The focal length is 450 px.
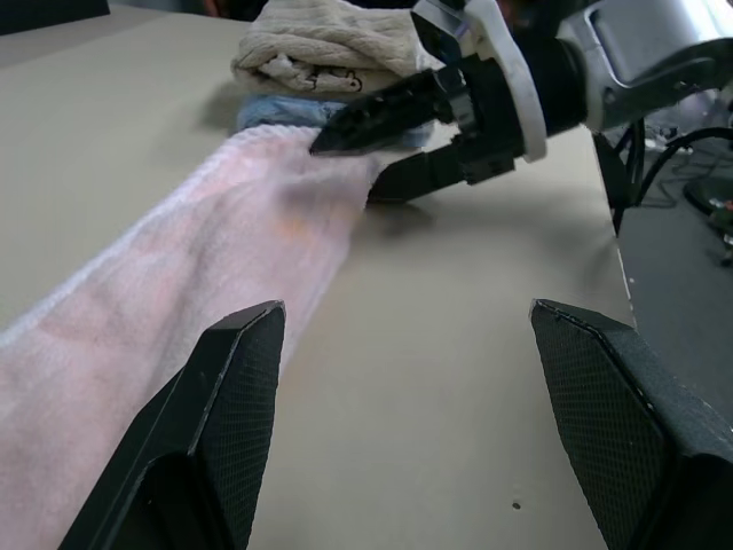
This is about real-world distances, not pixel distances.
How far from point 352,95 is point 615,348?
1.071ft

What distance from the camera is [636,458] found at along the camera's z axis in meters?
0.064

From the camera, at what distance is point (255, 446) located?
79 mm

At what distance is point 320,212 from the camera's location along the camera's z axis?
251 mm

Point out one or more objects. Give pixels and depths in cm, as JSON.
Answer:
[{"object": "towel", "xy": [195, 297], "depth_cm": 19.4}]

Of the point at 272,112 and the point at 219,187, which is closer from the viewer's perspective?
the point at 219,187

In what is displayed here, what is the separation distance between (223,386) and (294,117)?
12.81 inches

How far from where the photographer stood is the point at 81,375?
167 mm

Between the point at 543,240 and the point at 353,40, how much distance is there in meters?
0.204

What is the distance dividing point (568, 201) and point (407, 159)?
0.127 meters

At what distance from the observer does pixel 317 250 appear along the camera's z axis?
237 mm

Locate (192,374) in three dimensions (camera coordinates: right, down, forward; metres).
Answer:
(-0.026, 0.015, 0.068)

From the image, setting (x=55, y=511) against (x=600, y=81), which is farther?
(x=600, y=81)

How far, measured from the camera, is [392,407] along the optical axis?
182 millimetres

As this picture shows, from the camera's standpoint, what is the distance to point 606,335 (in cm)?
7.5

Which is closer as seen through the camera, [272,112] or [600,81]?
[600,81]

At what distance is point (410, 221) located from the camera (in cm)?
28.0

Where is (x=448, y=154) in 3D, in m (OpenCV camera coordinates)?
(0.048, -0.072, 0.265)
